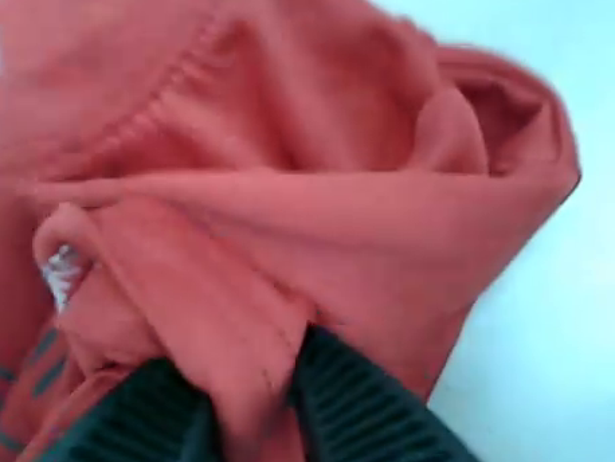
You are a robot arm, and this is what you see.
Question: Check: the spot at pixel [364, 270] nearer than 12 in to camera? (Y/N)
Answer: Y

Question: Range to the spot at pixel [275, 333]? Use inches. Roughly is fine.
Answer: approximately 5 in

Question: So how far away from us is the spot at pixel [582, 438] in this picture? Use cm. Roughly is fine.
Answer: approximately 18 cm

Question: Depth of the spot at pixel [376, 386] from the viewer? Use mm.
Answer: approximately 103 mm

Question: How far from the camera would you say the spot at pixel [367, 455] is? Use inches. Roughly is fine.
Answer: approximately 3 in

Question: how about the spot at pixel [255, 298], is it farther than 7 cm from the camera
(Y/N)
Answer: Y

